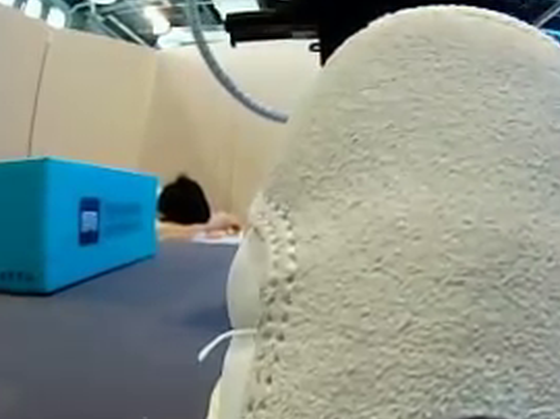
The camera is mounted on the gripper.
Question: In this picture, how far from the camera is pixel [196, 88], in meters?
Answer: 2.705 m.

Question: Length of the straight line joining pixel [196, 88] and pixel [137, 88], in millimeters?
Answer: 429 mm.

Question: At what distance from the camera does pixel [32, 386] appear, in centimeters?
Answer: 20.2 cm.

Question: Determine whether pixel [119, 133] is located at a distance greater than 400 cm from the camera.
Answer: No.

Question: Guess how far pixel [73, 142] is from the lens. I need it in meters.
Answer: 2.459 m.

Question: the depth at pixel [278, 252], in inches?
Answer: 2.4 in.

